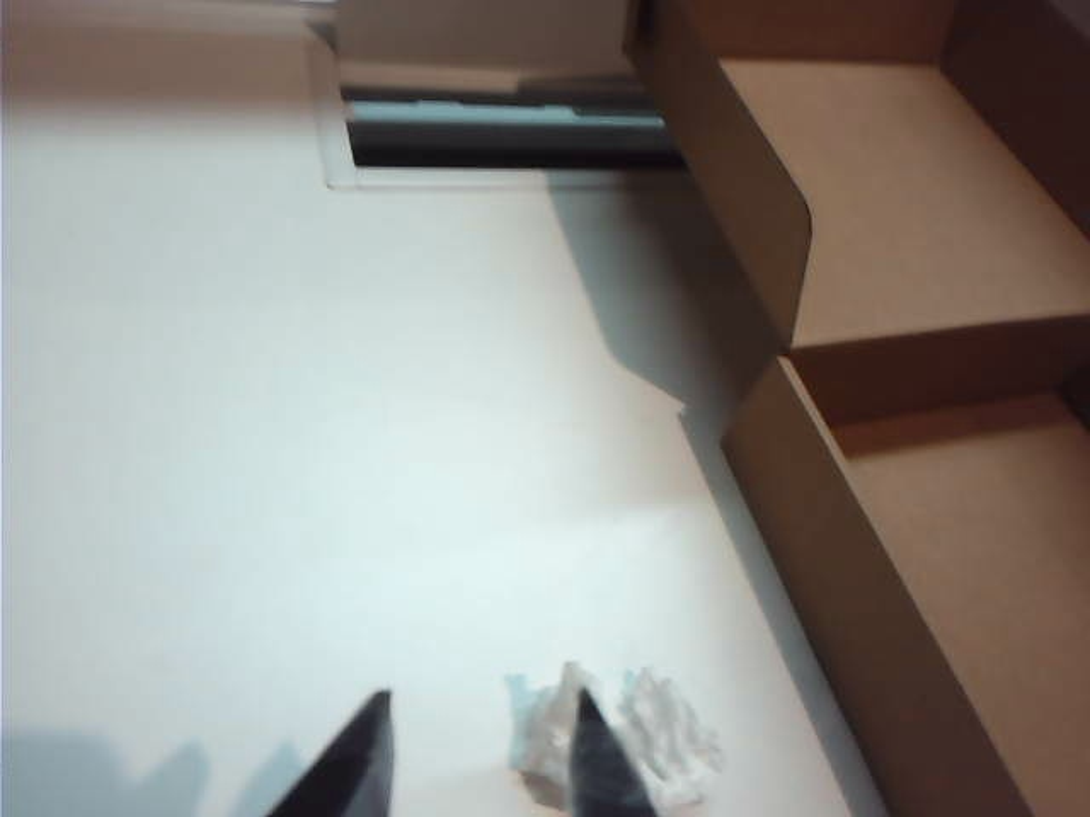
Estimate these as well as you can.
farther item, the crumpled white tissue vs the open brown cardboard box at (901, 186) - The open brown cardboard box.
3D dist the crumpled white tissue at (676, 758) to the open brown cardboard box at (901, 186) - 0.271 m.
